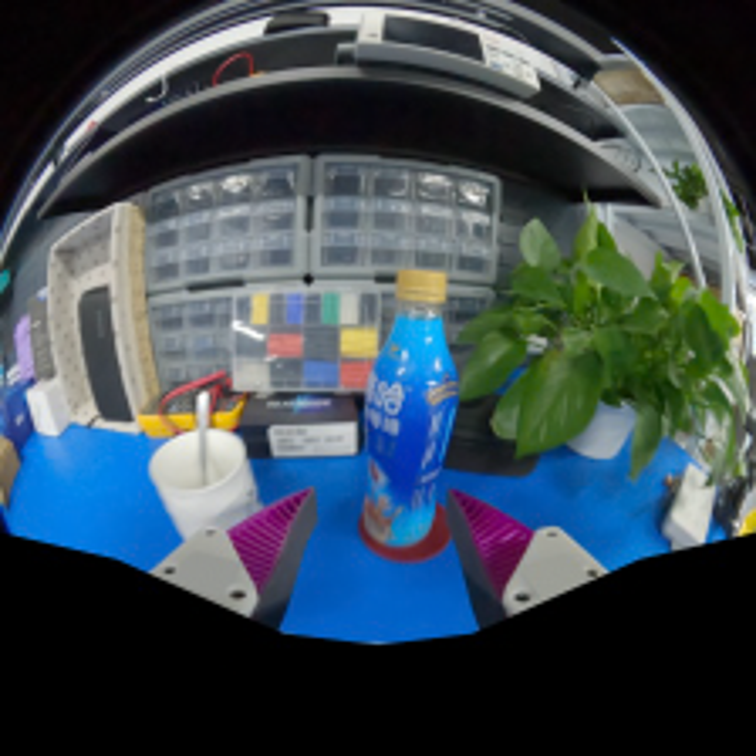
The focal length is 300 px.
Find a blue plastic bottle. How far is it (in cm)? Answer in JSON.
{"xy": [413, 393], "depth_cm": 16.7}
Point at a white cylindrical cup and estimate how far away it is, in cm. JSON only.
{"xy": [231, 497], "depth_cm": 17.2}
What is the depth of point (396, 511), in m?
0.20
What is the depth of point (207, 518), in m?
0.16
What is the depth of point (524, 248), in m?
0.26
